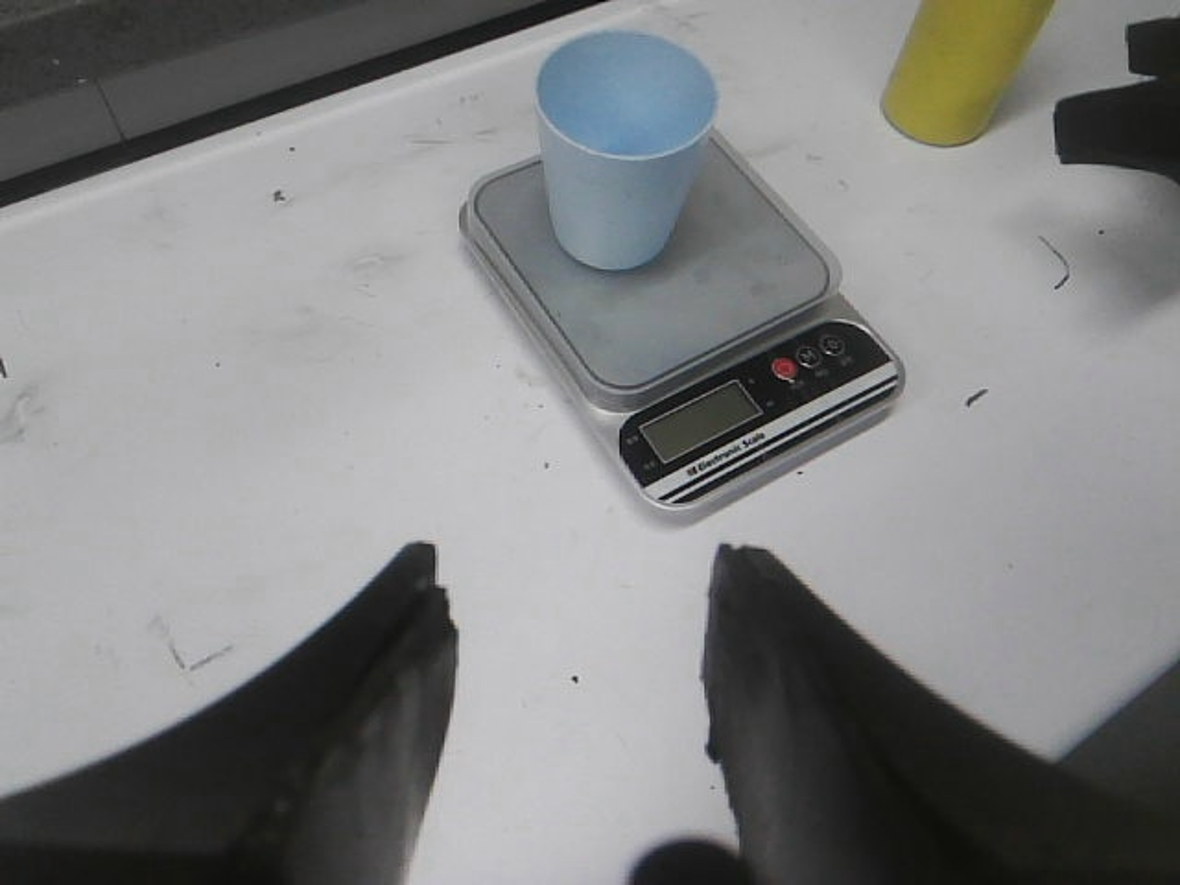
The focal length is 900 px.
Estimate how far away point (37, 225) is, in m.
0.47
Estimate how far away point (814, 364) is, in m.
0.42
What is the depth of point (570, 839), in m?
0.33
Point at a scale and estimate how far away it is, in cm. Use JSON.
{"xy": [719, 360], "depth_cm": 41.3}
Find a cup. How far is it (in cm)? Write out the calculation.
Pixel: (624, 96)
Endpoints: (541, 151), (703, 151)
Size in the image = 703 - 541 = 162 px
Physical size ~ 6.6 cm
Depth = focal length * physical size / size in the image = 900 * 6.6 / 162 = 36.7 cm
